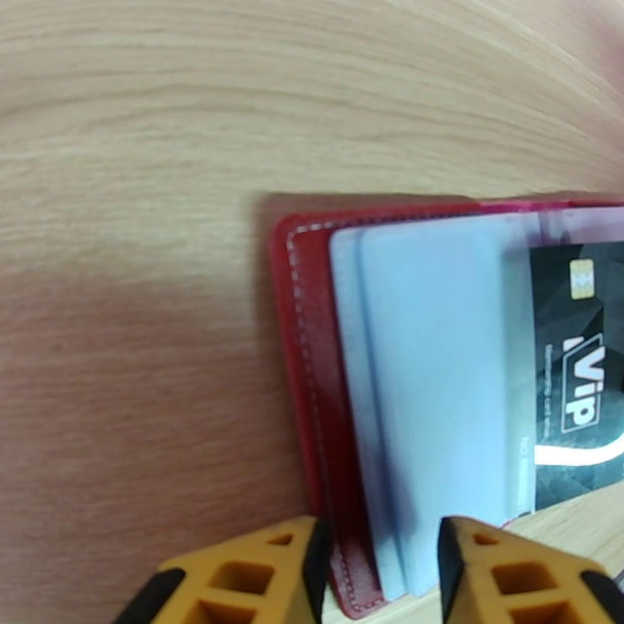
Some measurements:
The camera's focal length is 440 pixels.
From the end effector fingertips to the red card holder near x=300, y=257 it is 63 mm.
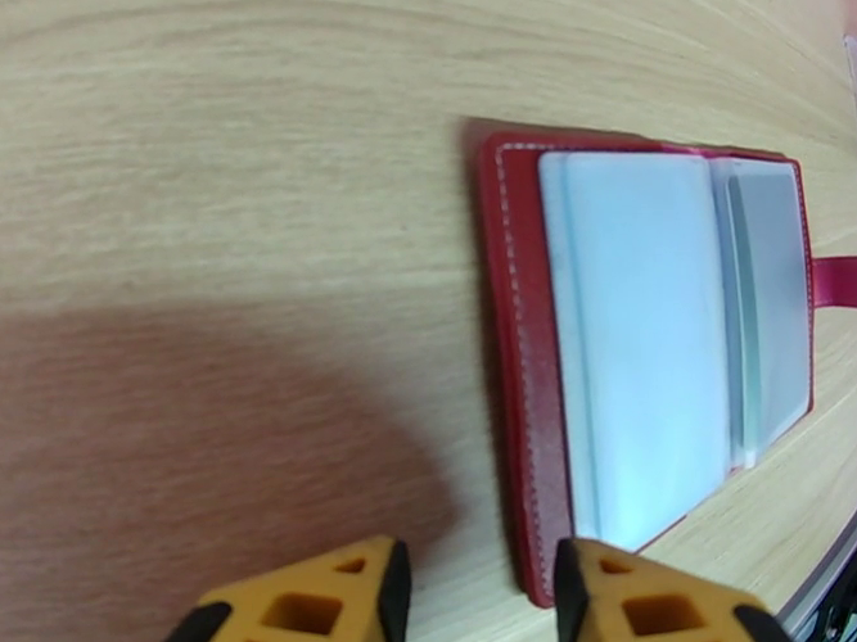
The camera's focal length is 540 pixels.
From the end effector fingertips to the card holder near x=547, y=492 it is 21 mm.
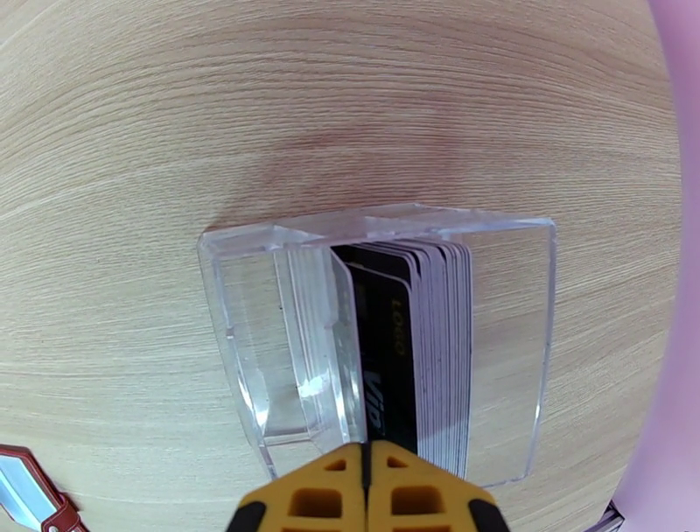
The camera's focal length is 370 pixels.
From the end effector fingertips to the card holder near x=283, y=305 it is 82 mm.
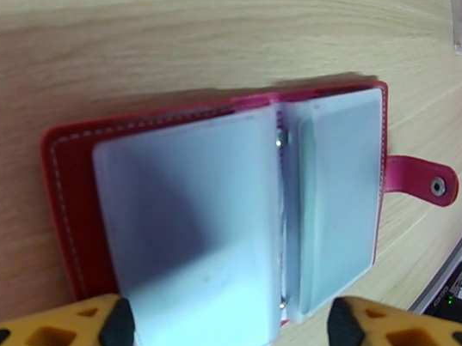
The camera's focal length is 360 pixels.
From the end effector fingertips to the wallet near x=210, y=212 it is 30 mm.
